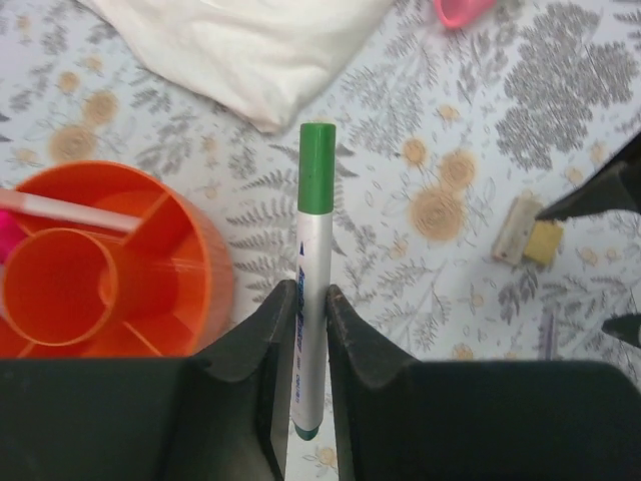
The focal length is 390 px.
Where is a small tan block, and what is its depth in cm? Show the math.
Pixel: (546, 235)
Edges: (530, 236), (557, 247)
Apparent size = √((557 − 530)² + (247 − 236)²) = 29 px
Real size ≈ 2.3 cm
Distance from the camera = focal length × real size ÷ apparent size = 390 × 2.3 ÷ 29 = 30.9 cm
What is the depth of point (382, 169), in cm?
32.8
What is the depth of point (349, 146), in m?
0.330
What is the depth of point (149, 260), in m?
0.261
